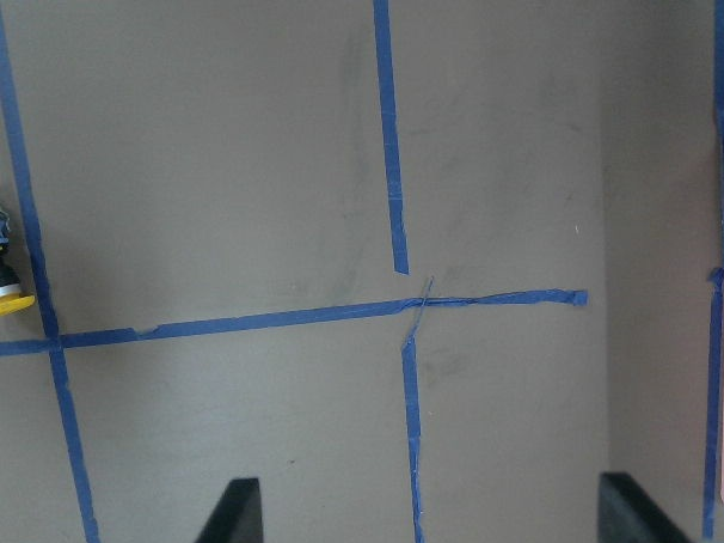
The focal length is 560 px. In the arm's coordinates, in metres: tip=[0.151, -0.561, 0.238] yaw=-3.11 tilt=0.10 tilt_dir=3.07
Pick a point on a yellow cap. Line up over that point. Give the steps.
Yellow cap: at (14, 301)
Going straight down, the gripper lands at: (371, 332)
Gap right in the picture ≈ -0.224 m
Gap up in the picture ≈ 0.034 m
Picture right, in the arm's axes = (cos(yaw), sin(yaw)) = (cos(-3.11), sin(-3.11)) = (-1.000, -0.032)
Picture up, in the arm's axes = (-sin(yaw), cos(yaw)) = (0.032, -1.000)
Move = gap right × picture right + gap up × picture up = -0.224 × (-1.000, -0.032) + 0.034 × (0.032, -1.000) = (0.225, -0.027) m
Goal = tip + move = (0.151, -0.561) + (0.225, -0.027) = (0.376, -0.588) m
Length of the move = √(0.225² + (-0.027)²) = 0.227 m
Lined up to begin with (within 0.02 m)? 0.227 ≥ 0.02, so no
